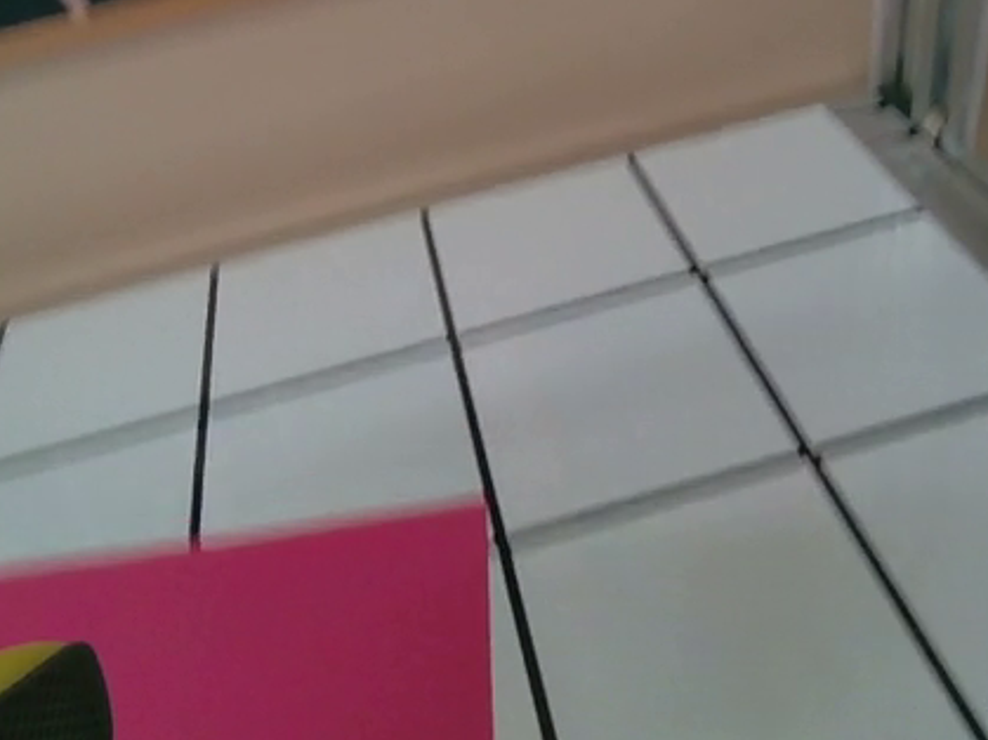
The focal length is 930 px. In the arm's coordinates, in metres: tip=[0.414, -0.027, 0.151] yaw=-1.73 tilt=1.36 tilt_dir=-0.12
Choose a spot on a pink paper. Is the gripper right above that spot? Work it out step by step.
Pink paper: pixel (300, 677)
Going straight down, the gripper lands: below the image
Error right in the image ≈ -0.097 m
Error up in the image ≈ 0.097 m
Image right, in the arm's axes = (cos(yaw), sin(yaw)) = (cos(-1.73), sin(-1.73)) = (-0.159, -0.987)
Image up, in the arm's axes = (-sin(yaw), cos(yaw)) = (0.987, -0.159)
Move = error right × image right + error up × image up = -0.097 × (-0.159, -0.987) + 0.097 × (0.987, -0.159) = (0.111, 0.080) m
Target = tip + move = (0.414, -0.027) + (0.111, 0.080) = (0.525, 0.053) m
Distance to move = √(0.111² + 0.080²) = 0.137 m
Lined up (within 0.02 m)? 0.137 ≥ 0.02, so no
